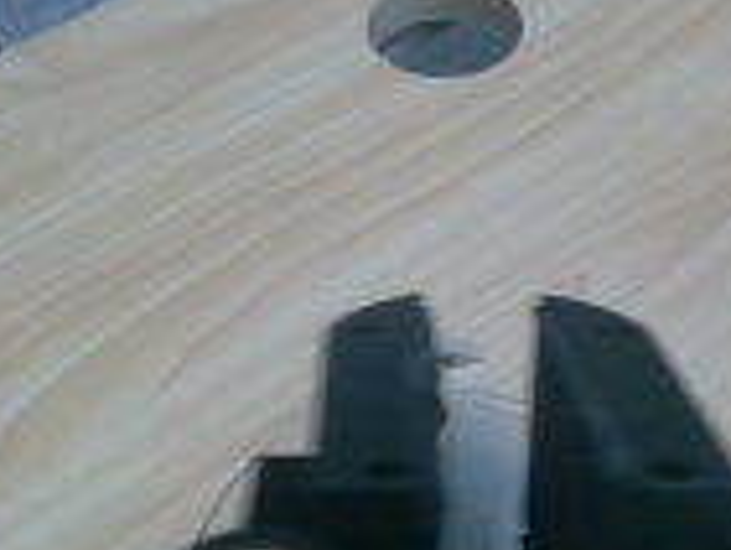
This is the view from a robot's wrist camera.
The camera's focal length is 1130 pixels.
depth to point [624, 355]: 9.9cm
point [583, 386] or point [443, 127] farther away: point [443, 127]
camera depth of point [521, 204]: 32.1cm
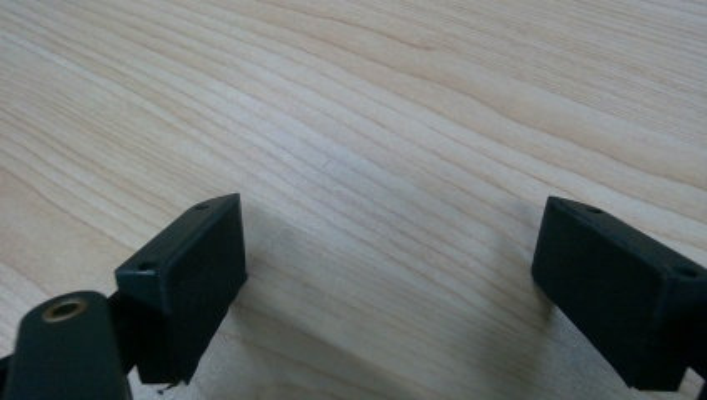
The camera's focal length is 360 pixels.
depth to point [164, 32]: 14.7cm
point [579, 259] or point [322, 65] farther away: point [322, 65]
camera depth of point [569, 195]: 11.3cm
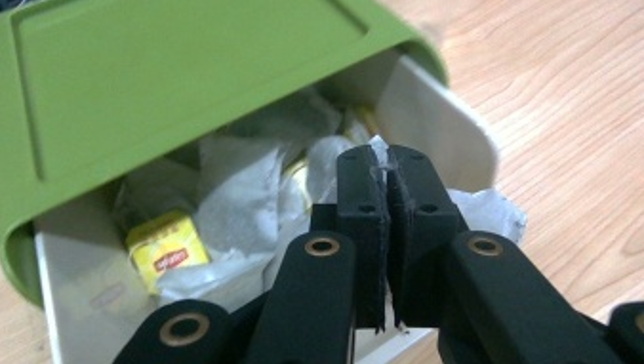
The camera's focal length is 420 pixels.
depth to point [67, 260]: 13.4cm
point [465, 80] or point [408, 79] farther away: point [465, 80]
camera depth of point [450, 258]: 7.3cm
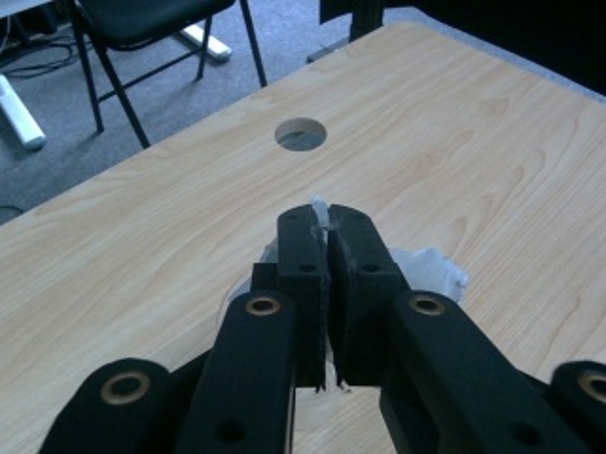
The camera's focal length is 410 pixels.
depth to point [309, 330]: 8.2cm
point [565, 99] or point [597, 237] farther away: point [565, 99]
camera depth of point [48, 159]: 129.5cm
